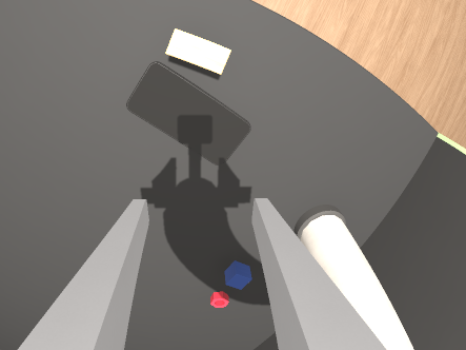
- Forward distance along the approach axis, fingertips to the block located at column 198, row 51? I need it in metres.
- roughly 0.189m
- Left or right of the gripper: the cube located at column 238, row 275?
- right
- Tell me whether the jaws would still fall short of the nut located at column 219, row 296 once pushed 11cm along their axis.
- yes
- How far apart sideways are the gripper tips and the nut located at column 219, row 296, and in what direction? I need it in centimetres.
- right by 4.0cm
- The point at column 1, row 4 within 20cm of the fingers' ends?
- no
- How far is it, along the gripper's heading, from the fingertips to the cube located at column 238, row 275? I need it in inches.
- roughly 7.9in
